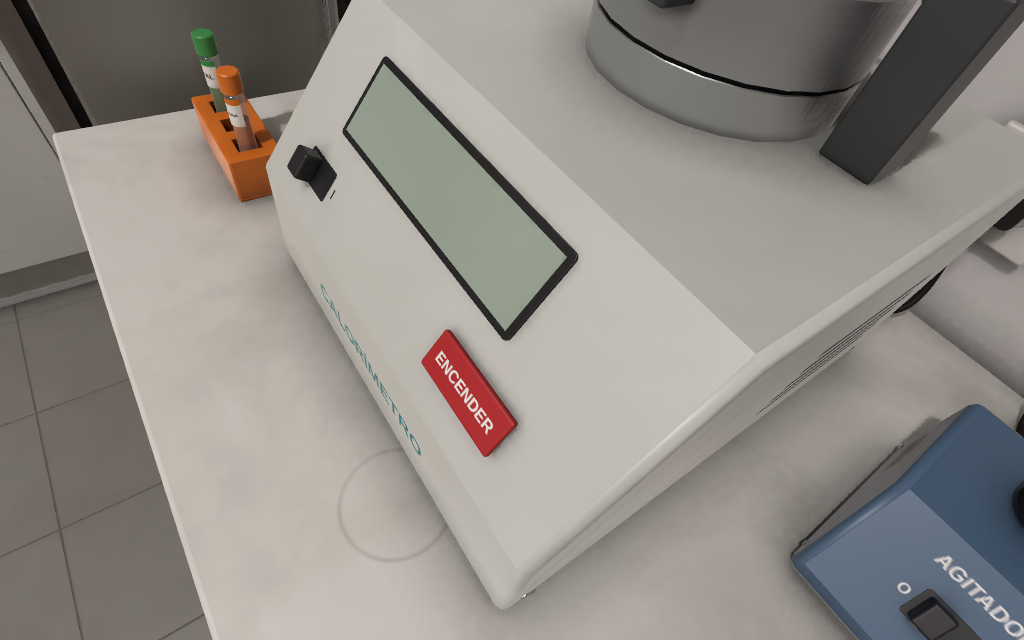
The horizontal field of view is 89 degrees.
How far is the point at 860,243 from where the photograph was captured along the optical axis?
0.23 metres

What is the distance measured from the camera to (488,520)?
0.781 feet

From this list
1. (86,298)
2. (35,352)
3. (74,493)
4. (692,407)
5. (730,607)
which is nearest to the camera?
(692,407)

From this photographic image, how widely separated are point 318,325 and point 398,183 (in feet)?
0.54

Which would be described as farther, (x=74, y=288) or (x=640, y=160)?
(x=74, y=288)

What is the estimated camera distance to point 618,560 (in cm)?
32.4

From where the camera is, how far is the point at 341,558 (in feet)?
0.99

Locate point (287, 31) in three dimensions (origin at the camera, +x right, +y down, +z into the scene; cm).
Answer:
(-50.1, -64.3, 116.7)

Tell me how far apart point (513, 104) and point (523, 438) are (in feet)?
0.52

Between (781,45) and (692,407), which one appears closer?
(692,407)

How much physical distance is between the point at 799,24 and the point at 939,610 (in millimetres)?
302

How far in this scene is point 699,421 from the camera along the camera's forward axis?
0.621 ft

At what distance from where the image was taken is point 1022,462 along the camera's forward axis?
0.32 meters

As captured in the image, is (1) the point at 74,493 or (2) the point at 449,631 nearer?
(2) the point at 449,631

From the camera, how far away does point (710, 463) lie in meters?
0.38

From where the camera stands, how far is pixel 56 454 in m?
1.12

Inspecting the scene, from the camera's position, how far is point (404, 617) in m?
0.29

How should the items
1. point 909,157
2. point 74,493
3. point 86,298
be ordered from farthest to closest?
point 86,298 → point 74,493 → point 909,157

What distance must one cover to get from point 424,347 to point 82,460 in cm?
126.0

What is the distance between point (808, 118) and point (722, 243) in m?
0.11

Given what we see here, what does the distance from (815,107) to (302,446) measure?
351mm

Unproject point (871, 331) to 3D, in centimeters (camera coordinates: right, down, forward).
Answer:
(30.0, 1.0, 43.7)

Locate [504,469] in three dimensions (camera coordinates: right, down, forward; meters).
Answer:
(-0.003, 0.067, 0.235)
